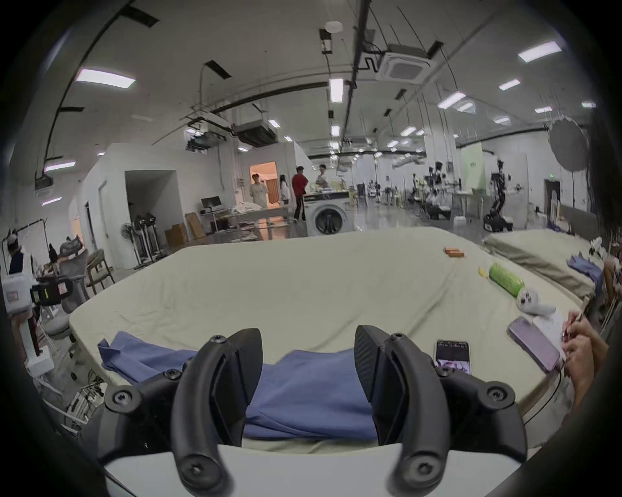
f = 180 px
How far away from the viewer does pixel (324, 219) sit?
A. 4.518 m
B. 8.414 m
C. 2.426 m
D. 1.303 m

C. 2.426 m

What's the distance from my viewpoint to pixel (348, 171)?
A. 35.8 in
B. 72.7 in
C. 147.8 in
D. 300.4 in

D. 300.4 in

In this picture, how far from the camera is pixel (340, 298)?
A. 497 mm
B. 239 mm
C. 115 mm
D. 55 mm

A. 497 mm

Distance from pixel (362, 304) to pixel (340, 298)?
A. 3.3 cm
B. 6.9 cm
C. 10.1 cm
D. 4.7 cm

B. 6.9 cm

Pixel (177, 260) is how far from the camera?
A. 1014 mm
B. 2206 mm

A. 1014 mm

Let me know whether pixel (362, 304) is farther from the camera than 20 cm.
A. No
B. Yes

B. Yes

